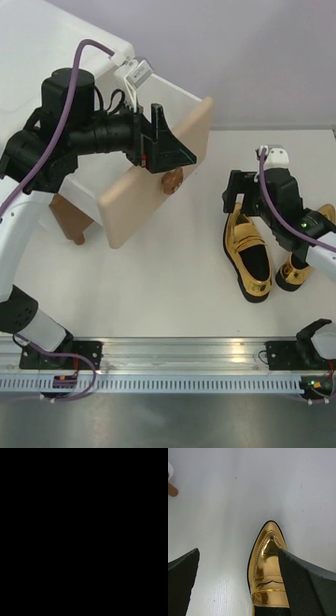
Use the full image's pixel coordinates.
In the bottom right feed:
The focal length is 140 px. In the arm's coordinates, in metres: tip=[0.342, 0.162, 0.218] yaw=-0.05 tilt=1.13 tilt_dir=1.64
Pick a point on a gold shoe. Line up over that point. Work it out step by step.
Gold shoe: pixel (268, 564)
Spot straight below the gripper: (255, 559)
Error right in the image ≈ 0.028 m
Error up in the image ≈ -0.010 m
Image right, in the arm's axes = (cos(yaw), sin(yaw)) = (cos(-0.05), sin(-0.05)) = (0.999, -0.050)
Image up, in the arm's axes = (-sin(yaw), cos(yaw)) = (0.050, 0.999)
Move = error right · image right + error up · image up = 0.028 · (0.999, -0.050) + (-0.010) · (0.050, 0.999) = (0.027, -0.011) m
New position = tip + move = (0.342, 0.162) + (0.027, -0.011) = (0.369, 0.151) m
Length of the move = √(0.027² + (-0.011)²) = 0.029 m
Lined up already (within 0.02 m)? 0.029 ≥ 0.02, so no
